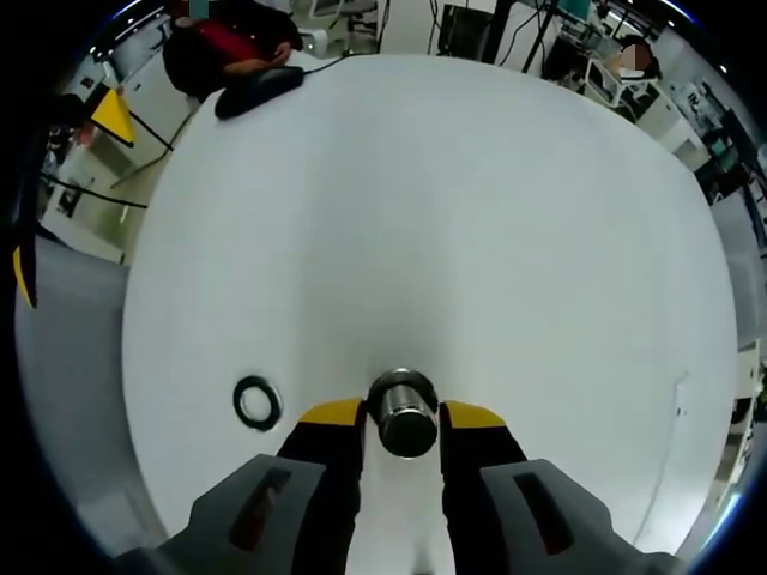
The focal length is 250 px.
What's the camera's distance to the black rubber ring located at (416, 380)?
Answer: Approx. 0.128 m.
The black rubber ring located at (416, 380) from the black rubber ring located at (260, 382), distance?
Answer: Approx. 0.092 m.
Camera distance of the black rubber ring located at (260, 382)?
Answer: Approx. 0.131 m.
